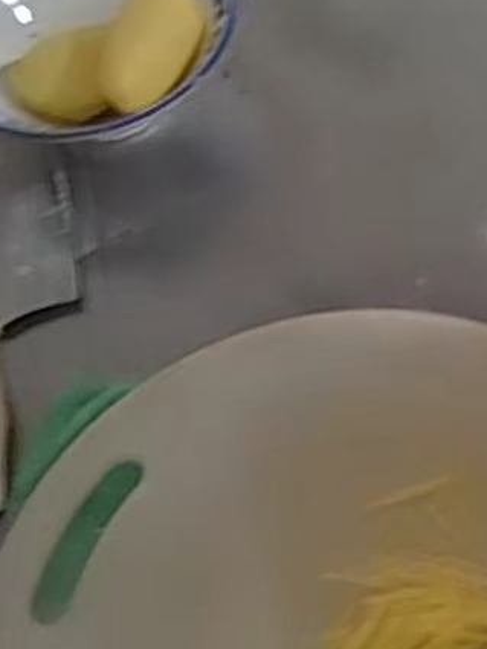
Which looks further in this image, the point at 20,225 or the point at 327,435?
the point at 20,225

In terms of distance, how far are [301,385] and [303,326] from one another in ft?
0.12

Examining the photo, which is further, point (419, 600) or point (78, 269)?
point (78, 269)

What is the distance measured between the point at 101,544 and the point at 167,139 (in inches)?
11.00

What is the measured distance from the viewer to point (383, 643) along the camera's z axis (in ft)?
1.49

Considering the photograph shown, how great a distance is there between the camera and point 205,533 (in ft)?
1.66

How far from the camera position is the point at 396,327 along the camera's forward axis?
55.2cm

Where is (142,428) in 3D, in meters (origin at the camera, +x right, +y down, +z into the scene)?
(-0.054, 0.055, 0.537)

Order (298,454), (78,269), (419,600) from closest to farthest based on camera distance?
(419,600)
(298,454)
(78,269)

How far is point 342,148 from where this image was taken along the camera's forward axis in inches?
25.90

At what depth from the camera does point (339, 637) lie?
1.512 feet

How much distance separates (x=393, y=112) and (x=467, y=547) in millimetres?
312

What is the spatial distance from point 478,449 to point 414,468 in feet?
0.11

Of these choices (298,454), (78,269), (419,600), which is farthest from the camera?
(78,269)

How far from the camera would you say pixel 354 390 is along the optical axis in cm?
53.8

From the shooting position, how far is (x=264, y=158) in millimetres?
657

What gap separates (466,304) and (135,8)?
285mm

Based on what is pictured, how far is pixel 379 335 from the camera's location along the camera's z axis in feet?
1.81

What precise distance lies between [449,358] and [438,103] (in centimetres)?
21.6

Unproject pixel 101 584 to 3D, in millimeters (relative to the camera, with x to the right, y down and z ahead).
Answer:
(-69, 126, 494)

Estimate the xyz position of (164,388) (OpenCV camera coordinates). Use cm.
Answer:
(-4.4, 3.5, 54.7)

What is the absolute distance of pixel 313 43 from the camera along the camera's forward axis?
27.07 inches

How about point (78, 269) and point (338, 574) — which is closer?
point (338, 574)
